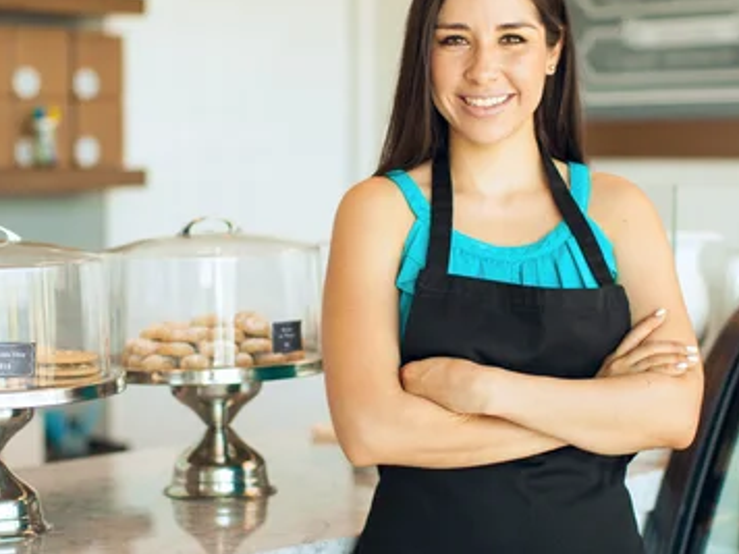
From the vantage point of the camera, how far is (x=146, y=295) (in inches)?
97.2

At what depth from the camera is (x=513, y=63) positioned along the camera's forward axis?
2.00 m

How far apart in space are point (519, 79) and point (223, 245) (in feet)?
2.12

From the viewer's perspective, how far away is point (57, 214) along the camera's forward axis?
4.91 metres

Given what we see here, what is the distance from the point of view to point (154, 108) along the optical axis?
5257 millimetres

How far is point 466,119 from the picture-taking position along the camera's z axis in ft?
6.65

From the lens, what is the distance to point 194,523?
7.16ft

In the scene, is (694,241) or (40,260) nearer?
(40,260)

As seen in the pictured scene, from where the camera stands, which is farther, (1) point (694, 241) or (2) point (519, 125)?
(1) point (694, 241)

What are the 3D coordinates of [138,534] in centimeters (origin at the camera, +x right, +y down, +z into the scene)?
(-29, 33, 211)

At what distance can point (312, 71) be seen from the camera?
5714 millimetres

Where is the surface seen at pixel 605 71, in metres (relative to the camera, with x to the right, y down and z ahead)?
(0.71, -0.62, 5.06)

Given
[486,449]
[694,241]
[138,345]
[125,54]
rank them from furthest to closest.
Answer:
[125,54]
[694,241]
[138,345]
[486,449]

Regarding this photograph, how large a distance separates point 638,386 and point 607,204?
0.26 meters

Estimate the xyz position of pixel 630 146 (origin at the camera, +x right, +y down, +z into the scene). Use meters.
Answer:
(0.78, -0.39, 5.01)

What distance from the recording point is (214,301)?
7.95ft

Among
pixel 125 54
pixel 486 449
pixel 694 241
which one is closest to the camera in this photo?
pixel 486 449

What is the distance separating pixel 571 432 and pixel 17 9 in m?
3.06

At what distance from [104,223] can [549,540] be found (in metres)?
3.31

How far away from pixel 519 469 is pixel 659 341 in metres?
0.23

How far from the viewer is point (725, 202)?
161 inches

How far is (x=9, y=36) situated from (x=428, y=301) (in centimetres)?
299

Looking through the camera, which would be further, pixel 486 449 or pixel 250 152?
pixel 250 152
